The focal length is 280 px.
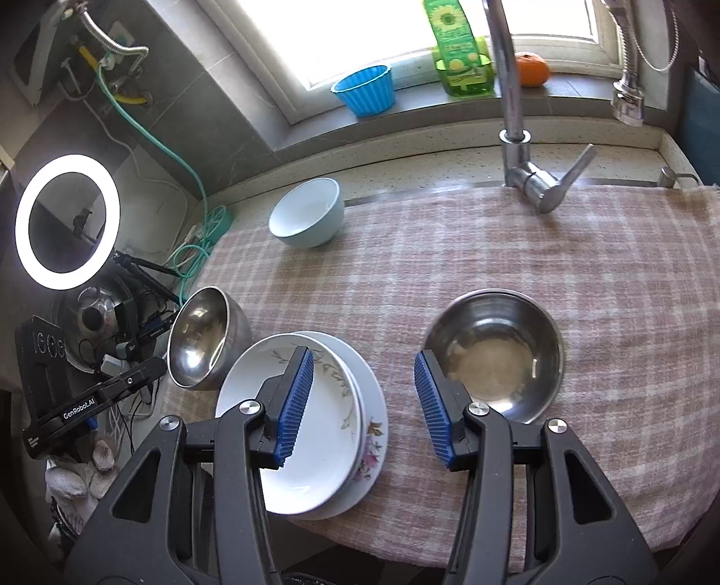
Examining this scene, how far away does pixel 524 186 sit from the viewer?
260 mm

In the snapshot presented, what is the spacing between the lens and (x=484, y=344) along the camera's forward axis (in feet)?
0.700

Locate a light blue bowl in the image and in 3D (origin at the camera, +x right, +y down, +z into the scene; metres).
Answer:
[306, 216], at (-0.079, -0.100, 0.392)

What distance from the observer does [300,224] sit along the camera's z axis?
39.2cm

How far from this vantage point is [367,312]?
0.988 ft

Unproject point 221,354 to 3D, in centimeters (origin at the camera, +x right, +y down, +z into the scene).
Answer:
(-15.9, 7.9, 28.1)

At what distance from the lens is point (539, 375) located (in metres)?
0.173

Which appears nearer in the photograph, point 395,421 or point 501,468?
point 501,468

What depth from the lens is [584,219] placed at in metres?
0.237

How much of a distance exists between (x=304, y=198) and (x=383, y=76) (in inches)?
9.63

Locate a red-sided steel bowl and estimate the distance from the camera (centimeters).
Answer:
(495, 351), 20.9 centimeters

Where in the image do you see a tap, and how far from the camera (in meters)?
(518, 135), 0.234 meters

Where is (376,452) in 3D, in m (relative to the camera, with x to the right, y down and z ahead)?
(0.013, 0.141, 0.203)

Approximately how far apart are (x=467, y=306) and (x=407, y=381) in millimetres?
95

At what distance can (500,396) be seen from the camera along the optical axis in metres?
0.194

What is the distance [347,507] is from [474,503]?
0.207 m

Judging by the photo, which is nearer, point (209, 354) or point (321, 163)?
point (209, 354)

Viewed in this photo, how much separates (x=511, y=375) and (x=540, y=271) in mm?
114

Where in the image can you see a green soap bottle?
[454,50]

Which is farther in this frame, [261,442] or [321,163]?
[321,163]

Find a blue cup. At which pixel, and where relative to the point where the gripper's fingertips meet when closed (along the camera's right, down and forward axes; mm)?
(366, 89), offset (9, -350, 238)

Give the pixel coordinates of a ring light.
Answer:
(67,220)

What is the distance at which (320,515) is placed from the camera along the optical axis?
187mm
